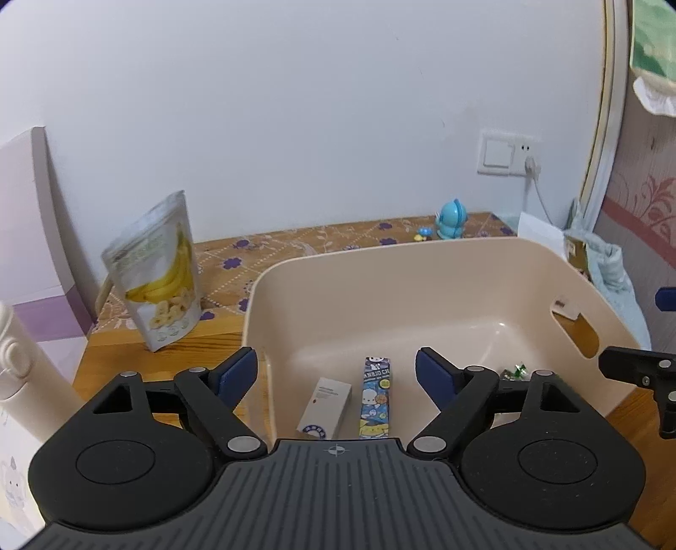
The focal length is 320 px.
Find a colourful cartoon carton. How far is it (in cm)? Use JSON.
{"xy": [374, 419], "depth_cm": 24.0}
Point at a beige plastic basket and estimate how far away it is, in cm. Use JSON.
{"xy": [477, 300], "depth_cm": 33.0}
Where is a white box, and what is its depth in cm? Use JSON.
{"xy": [322, 415], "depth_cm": 25.4}
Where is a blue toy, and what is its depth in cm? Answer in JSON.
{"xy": [451, 218], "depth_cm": 48.4}
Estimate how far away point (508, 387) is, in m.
0.085
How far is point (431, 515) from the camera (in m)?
0.040
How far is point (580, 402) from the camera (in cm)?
6.5
